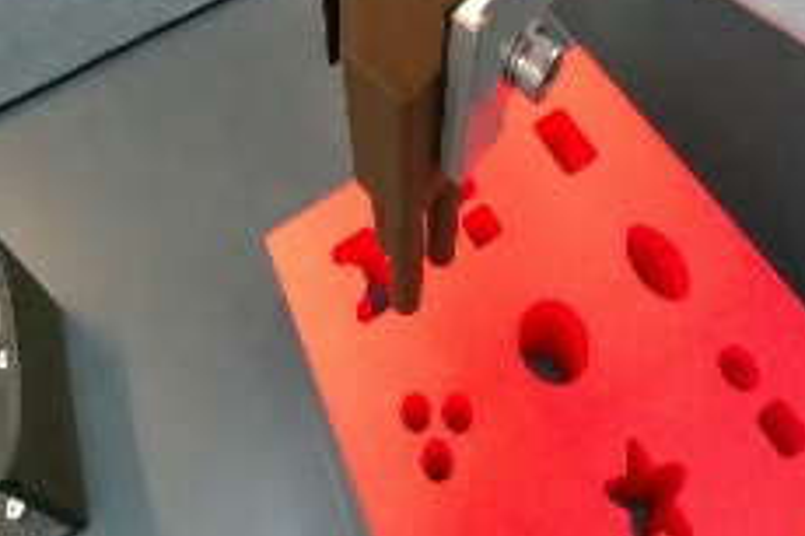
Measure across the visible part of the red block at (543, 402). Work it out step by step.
True size: about 22.5 cm
Edges: (364, 509), (768, 270)
Size in the image = sqrt((768 - 364)^2 + (509 - 270)^2) = 469 px
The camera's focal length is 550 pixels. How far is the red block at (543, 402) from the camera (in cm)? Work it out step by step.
Distance from the camera = focal length * true size / size in the image = 550 * 22.5 / 469 = 26.4 cm
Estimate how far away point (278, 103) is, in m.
0.434
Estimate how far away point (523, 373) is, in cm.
26.9
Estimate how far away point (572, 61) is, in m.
0.359
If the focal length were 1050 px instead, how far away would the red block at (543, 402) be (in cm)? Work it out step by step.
Distance from the camera = focal length * true size / size in the image = 1050 * 22.5 / 469 = 50.4 cm
